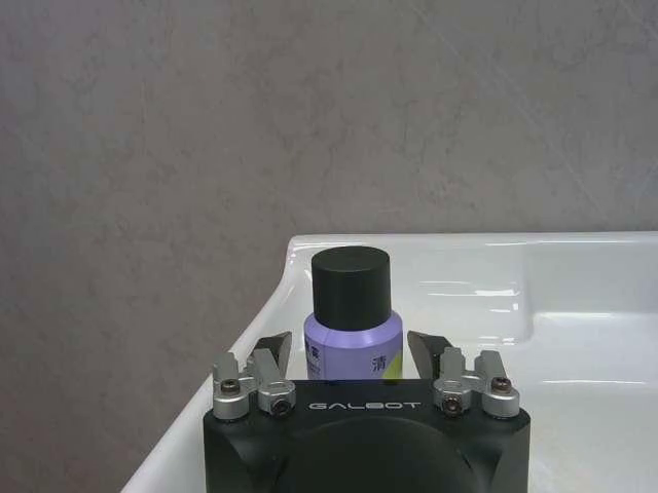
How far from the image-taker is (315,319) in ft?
0.57

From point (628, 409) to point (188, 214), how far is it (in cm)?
41.0

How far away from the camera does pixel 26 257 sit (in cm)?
48.3

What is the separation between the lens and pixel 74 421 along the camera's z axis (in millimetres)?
562

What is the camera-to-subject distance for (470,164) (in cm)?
35.8

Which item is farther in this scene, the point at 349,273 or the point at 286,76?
the point at 286,76

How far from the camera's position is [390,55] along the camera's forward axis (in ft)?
1.12

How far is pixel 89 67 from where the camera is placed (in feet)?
1.29

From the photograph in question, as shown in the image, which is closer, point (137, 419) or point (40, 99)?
point (40, 99)

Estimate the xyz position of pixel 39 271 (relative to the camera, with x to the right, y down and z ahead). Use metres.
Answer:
(-0.355, 0.025, 0.486)

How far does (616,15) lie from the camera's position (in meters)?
0.31

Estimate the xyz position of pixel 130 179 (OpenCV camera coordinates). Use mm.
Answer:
(-212, -77, 425)

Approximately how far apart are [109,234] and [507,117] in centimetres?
42.5

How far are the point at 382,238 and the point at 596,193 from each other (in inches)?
7.44

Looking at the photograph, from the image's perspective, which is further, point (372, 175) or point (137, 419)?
point (137, 419)

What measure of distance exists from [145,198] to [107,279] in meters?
0.12

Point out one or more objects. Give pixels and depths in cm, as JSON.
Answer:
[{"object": "upright purple bottle", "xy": [352, 334], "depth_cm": 16.6}]

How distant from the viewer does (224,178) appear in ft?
1.33
